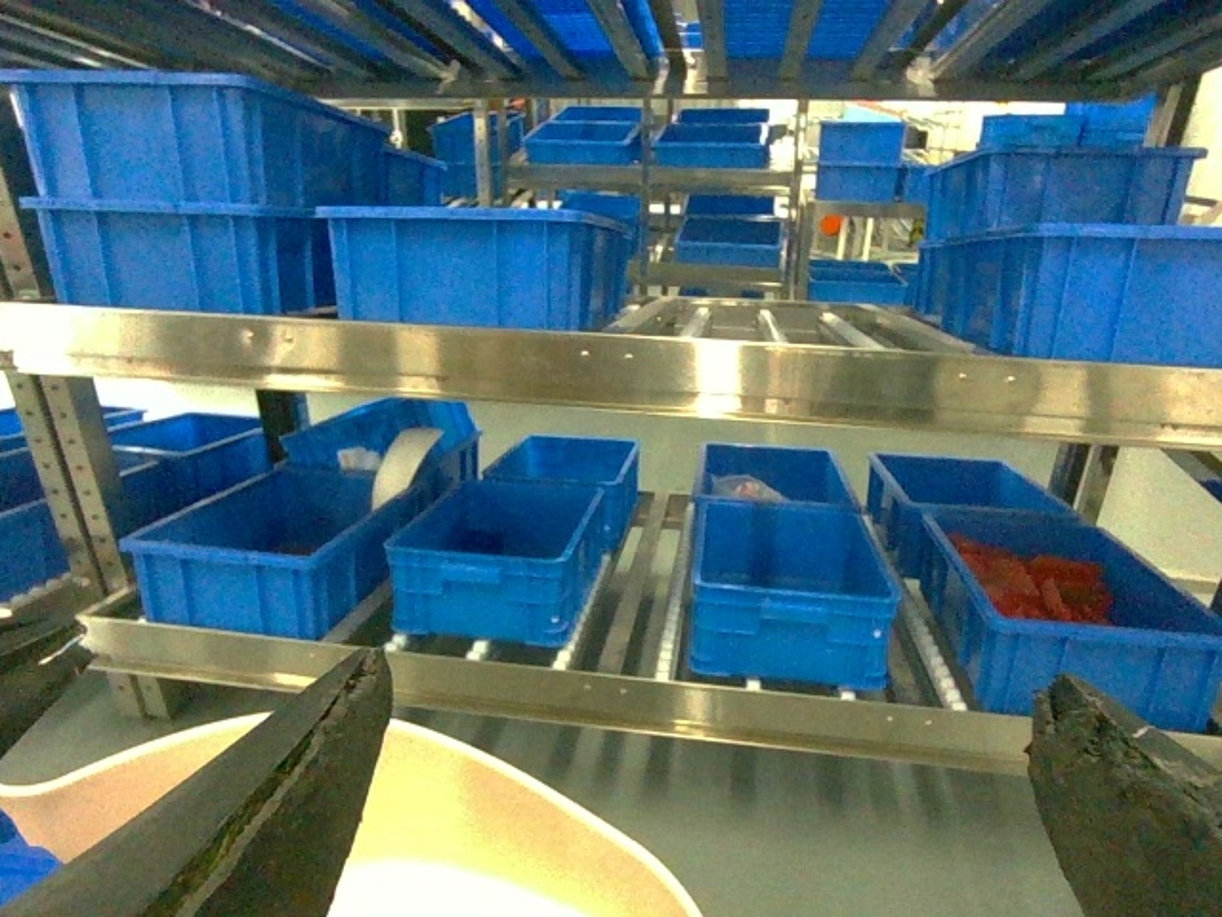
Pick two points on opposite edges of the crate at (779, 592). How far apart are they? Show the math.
Real span ≈ 30.7 cm
Edges: (694, 585), (898, 602)
Span in pixels = √((898 − 694)² + (602 − 585)²) = 205 px
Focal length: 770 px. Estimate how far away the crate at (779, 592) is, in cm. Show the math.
Distance = focal length × real span / span in pixels = 770 × 30.7 / 205 = 115.3 cm
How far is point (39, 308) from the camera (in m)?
1.123
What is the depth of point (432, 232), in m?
1.035
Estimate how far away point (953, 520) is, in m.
1.532
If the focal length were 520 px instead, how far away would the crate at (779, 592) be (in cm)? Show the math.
Distance = focal length × real span / span in pixels = 520 × 30.7 / 205 = 77.9 cm
